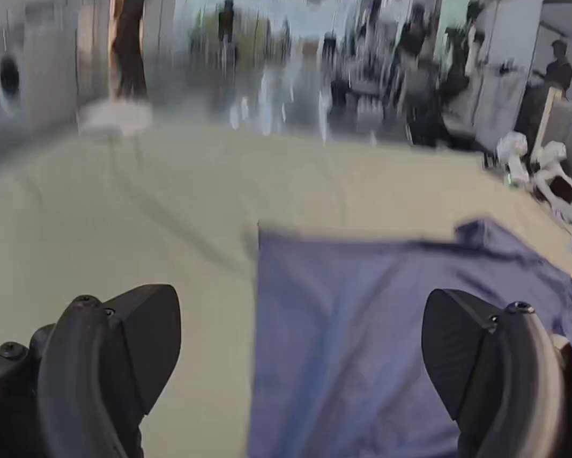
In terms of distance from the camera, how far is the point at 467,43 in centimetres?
200.4

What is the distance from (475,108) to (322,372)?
12.713 feet

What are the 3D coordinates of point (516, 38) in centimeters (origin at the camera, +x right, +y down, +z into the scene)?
(231.1, -174.6, 199.5)

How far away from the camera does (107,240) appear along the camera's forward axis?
0.504 m

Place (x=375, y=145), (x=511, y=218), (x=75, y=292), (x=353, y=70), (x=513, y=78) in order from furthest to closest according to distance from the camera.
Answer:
(x=353, y=70)
(x=513, y=78)
(x=375, y=145)
(x=511, y=218)
(x=75, y=292)

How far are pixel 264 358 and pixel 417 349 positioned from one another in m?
0.206

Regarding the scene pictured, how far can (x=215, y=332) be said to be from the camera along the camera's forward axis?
0.395 meters

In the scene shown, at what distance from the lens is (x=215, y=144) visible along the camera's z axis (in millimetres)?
960

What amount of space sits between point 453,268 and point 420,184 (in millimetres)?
389

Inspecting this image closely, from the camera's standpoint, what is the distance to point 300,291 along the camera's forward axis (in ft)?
1.547

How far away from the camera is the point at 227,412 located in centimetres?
30.6

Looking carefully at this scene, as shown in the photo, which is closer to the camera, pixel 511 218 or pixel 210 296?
pixel 210 296

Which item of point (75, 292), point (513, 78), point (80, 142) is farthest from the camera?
point (513, 78)

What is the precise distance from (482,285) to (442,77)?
2671 millimetres

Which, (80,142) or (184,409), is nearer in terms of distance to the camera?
(184,409)

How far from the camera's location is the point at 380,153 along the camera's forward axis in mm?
1065

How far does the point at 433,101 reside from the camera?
2508 millimetres

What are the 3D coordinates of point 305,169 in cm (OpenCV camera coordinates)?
(5.7, -17.0, 86.0)

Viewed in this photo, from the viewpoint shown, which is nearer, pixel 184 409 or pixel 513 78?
pixel 184 409

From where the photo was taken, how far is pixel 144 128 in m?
1.021

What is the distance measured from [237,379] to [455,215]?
2.137 feet

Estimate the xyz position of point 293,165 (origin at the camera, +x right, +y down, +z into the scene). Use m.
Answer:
(0.021, -0.185, 0.874)

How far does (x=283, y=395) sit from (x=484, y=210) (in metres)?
0.730
